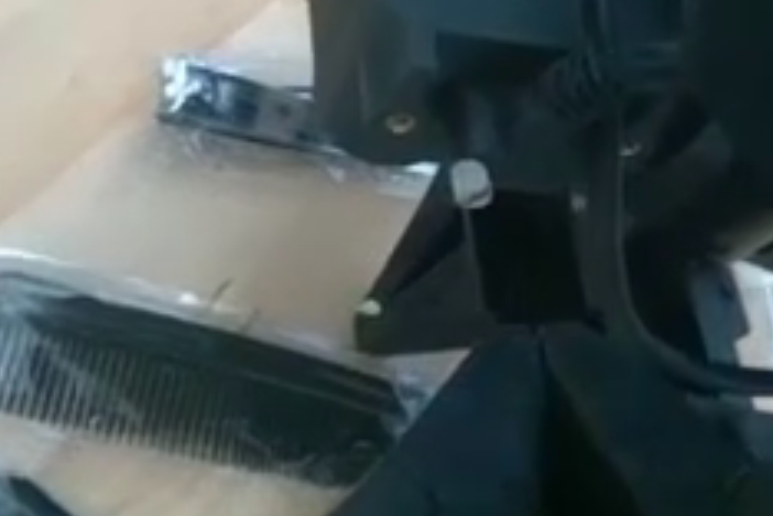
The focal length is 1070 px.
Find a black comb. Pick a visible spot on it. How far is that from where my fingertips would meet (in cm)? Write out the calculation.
Where the fingertips would meet: at (552, 366), depth ≈ 11.0 cm
Black comb: at (120, 372), depth ≈ 23.5 cm
Forward = object depth - fingertip depth = 23.5 - 11.0 = 12.5 cm
Right of the fingertips ≈ -8.3 cm
Down from the fingertips ≈ 2.3 cm
Straight-line distance = √(forward² + right² + down²) = √(12.5² + (-8.3)² + 2.3²) = 15.2 cm
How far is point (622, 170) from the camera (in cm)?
17.6
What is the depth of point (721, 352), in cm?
18.9
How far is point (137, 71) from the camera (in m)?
0.26
